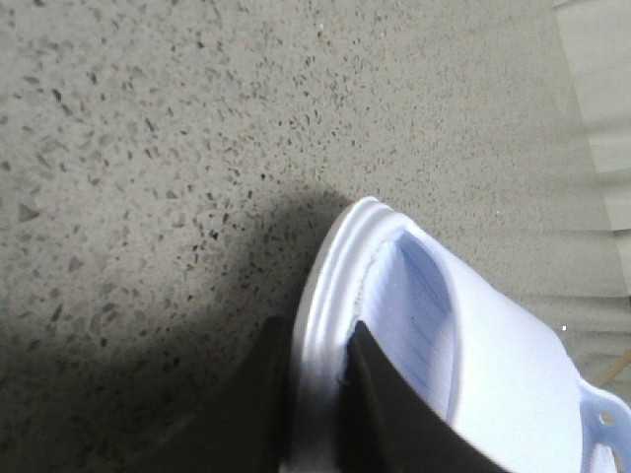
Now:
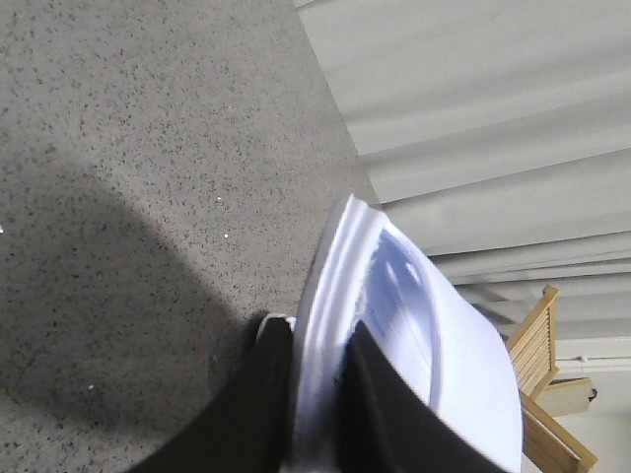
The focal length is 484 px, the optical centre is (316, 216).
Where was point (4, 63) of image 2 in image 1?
[367, 62]
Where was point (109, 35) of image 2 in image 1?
[431, 36]
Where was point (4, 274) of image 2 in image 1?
hidden
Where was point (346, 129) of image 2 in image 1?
[587, 142]
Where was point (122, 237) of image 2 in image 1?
hidden
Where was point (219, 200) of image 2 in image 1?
[495, 213]
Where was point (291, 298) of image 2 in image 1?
hidden
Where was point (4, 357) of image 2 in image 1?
hidden
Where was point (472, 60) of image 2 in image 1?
out of view
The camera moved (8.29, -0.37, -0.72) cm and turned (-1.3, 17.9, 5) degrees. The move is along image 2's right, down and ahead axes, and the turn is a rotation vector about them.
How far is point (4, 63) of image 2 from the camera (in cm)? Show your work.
Match in image 1: (367, 62)
Lens distortion: small
With the camera's turn undone = (367, 62) rotated by (1.3, -17.9, -5) degrees = (199, 49)
Parallax in x = 199 - 4 = 195 px
Pixels from centre = 199 - 316 = -117 px
Depth = (focal length * move right - pixels from centre * move ahead) / parallax = (484 * 8.29 - (-117) * (-0.72)) / 195 = (4012.36 - 84.24) / 195 = 3928.12 / 195 = 20.1 cm
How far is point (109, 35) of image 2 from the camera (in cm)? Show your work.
Match in image 1: (431, 36)
Lens distortion: small
With the camera's turn undone = (431, 36) rotated by (1.3, -17.9, -5) degrees = (262, 24)
Parallax in x = 262 - 109 = 153 px
Pixels from centre = 262 - 316 = -54 px
Depth = (focal length * move right - pixels from centre * move ahead) / parallax = (484 * 8.29 - (-54) * (-0.72)) / 153 = (4012.36 - 38.88) / 153 = 3973.48 / 153 = 26.0 cm
